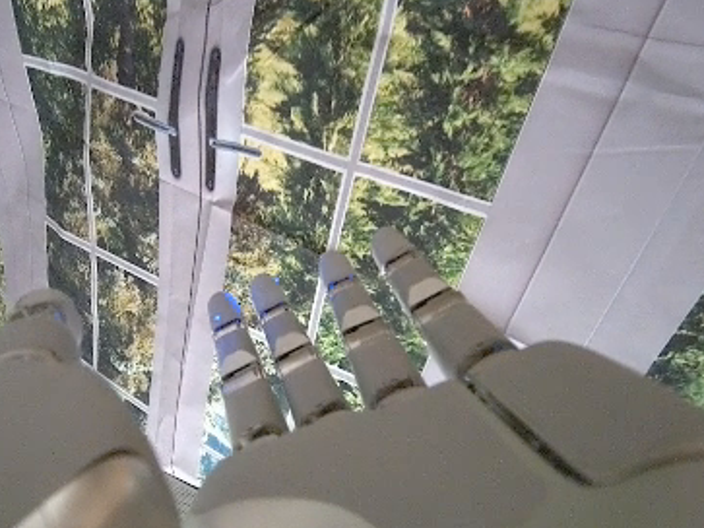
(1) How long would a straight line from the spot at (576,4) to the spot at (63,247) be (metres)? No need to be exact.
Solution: The distance is about 0.62 m.
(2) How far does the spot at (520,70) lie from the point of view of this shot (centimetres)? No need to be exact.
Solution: About 34 cm from the camera.
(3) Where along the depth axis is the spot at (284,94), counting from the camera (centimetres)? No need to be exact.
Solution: Approximately 39 cm.
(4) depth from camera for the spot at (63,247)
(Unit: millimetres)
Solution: The camera is 569 mm from the spot at (63,247).
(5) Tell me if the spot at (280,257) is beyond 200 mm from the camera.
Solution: Yes.
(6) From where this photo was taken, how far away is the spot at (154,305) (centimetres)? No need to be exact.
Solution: 53 cm, roughly.
